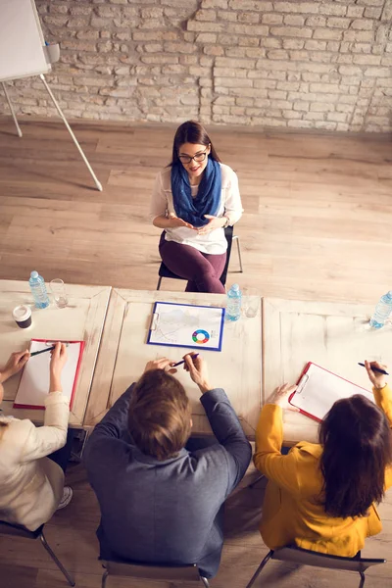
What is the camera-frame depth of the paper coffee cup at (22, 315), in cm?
223.8
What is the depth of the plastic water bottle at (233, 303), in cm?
226.8
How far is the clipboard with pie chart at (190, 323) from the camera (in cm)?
227.9
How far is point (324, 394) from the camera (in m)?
2.086
